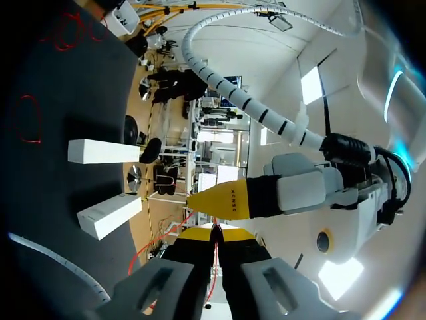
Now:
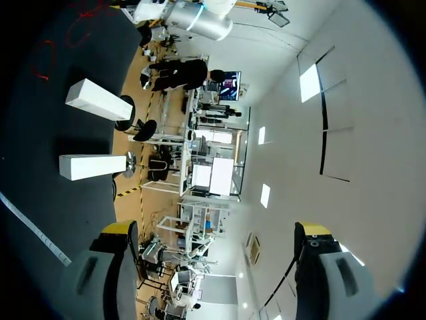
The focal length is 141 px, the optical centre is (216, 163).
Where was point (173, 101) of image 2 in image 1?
[174, 108]
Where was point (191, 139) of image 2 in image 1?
[195, 149]
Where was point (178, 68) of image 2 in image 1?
[177, 79]
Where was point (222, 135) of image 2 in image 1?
[223, 135]
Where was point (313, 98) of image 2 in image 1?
[315, 102]
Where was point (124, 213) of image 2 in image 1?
[134, 225]
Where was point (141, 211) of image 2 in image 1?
[149, 221]
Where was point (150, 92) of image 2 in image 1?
[150, 103]
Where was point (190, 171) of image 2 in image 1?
[196, 180]
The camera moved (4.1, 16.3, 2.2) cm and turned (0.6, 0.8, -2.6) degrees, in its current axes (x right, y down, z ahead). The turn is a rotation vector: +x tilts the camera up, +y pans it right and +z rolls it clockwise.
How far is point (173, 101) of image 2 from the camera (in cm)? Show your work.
Same point in image 1: (174, 108)
Lens distortion: too large to triangulate
Depth by eye: about 307.3 cm
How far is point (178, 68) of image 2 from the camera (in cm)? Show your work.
Same point in image 1: (177, 79)
Lens distortion: too large to triangulate
Depth by eye: about 136.7 cm
